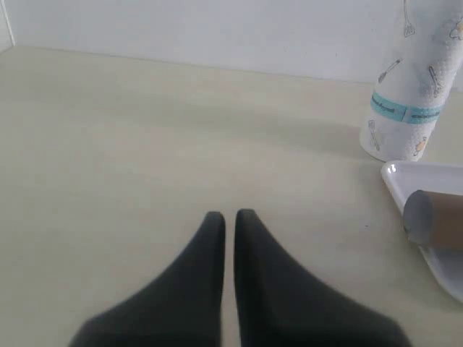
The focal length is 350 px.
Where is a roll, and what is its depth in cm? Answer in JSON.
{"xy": [411, 80], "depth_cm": 39.1}
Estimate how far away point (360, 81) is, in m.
0.631
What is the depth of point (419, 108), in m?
0.404
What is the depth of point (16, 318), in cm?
24.6
